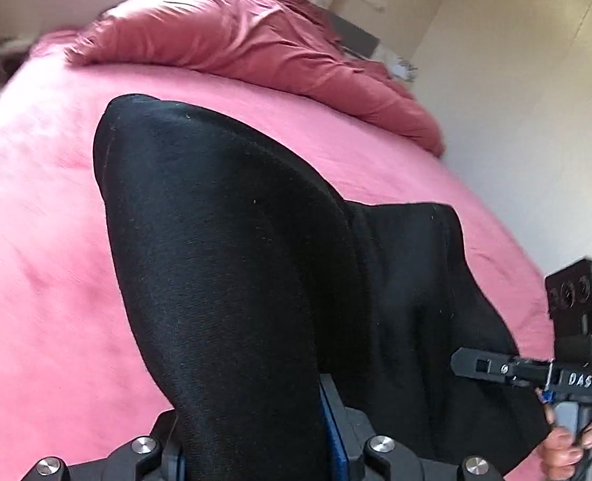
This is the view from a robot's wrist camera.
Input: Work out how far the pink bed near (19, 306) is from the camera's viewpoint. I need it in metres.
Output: Looks like 0.194 m.
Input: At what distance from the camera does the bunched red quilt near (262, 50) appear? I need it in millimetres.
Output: The bunched red quilt near (262, 50) sits about 917 mm away.
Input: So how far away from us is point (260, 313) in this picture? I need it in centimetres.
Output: It's about 9.6 cm away.
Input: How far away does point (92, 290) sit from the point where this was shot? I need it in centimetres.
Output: 23.9 cm from the camera.
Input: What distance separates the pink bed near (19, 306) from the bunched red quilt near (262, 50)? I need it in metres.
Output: They're about 0.984 m apart.
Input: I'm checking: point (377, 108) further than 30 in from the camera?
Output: Yes
